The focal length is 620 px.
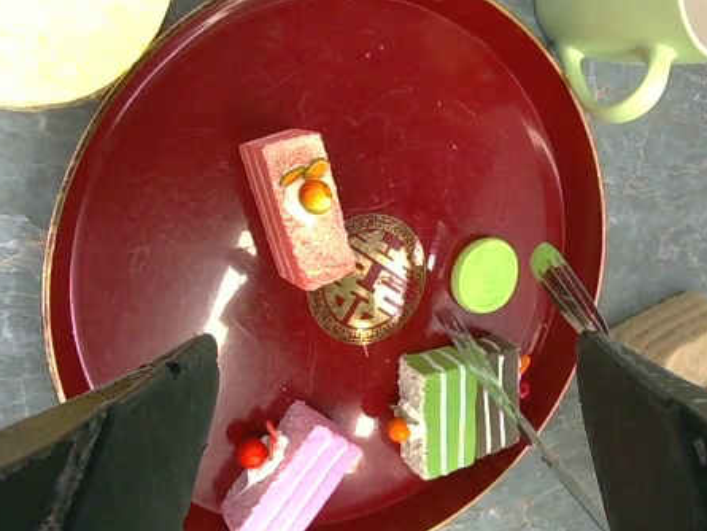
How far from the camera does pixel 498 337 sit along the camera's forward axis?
369mm

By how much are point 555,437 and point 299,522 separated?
0.683 feet

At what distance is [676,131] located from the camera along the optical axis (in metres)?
0.42

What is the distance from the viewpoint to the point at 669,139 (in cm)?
42.0

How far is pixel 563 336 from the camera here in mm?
389

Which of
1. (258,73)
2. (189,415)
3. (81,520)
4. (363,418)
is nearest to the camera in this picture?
(81,520)

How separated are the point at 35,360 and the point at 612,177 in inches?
13.62

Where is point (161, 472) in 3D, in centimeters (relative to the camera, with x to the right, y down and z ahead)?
(-3.5, 3.9, 11.8)

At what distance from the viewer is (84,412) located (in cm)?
10.0

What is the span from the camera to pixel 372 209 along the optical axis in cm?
32.1

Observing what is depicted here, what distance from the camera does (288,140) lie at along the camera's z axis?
0.847 ft

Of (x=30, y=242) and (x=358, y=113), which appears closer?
(x=30, y=242)

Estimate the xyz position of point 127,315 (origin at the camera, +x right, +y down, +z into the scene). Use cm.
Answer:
(-9.7, 2.2, 27.7)

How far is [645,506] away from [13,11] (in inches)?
8.86

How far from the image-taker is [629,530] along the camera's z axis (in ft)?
0.36

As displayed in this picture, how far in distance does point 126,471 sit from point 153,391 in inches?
0.61

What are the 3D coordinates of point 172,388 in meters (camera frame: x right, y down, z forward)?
(-0.035, 0.024, 0.124)

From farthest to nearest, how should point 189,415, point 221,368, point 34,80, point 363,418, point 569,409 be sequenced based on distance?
1. point 569,409
2. point 363,418
3. point 221,368
4. point 34,80
5. point 189,415

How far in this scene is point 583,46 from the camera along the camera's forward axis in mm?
326

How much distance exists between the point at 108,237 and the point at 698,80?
1.300ft

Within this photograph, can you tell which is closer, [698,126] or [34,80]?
[34,80]

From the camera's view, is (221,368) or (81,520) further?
(221,368)

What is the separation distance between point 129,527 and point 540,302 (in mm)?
325
